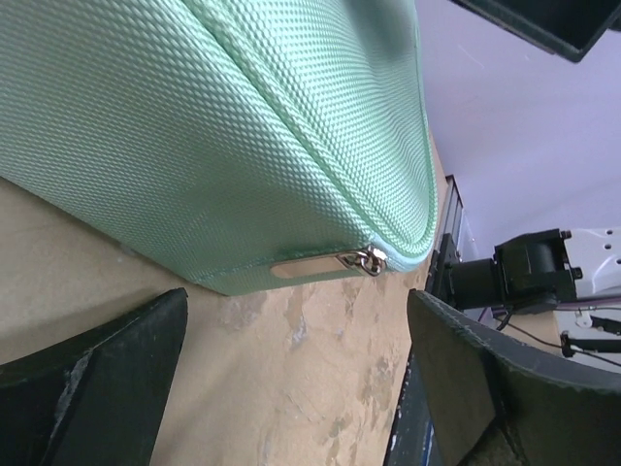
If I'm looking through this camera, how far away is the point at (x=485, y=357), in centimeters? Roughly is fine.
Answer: Depth: 8 centimeters.
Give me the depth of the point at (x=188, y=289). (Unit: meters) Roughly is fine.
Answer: Close to 0.16 meters.
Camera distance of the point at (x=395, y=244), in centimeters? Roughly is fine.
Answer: 12 centimeters, roughly.
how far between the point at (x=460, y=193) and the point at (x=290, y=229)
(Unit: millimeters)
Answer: Close to 703 millimeters.
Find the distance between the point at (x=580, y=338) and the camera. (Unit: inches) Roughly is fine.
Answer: Around 51 inches.
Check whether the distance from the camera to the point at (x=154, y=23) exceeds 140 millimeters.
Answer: Nope
